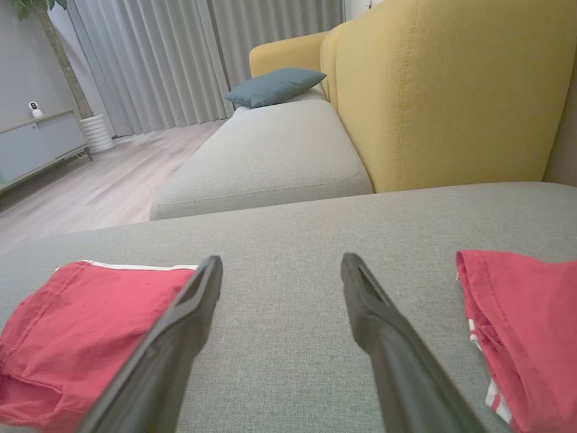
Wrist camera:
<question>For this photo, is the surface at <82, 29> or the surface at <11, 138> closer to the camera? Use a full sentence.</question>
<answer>Of the surface at <82, 29> and the surface at <11, 138>, nearest the camera position is the surface at <11, 138>.</answer>
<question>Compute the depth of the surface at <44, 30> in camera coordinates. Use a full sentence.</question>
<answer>Measured from the camera, the surface at <44, 30> is 9.2 feet away.</answer>
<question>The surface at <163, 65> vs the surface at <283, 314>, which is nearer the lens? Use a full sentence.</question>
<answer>From the camera's viewpoint, the closer of the surface at <163, 65> and the surface at <283, 314> is the surface at <283, 314>.</answer>
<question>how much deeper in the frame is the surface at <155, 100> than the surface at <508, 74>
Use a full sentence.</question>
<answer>Depth-wise, the surface at <155, 100> exceeds the surface at <508, 74> by 10.6 feet.</answer>
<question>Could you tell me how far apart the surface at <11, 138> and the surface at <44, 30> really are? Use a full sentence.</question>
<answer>A straight line from the surface at <11, 138> to the surface at <44, 30> would be 4.7 feet long.</answer>
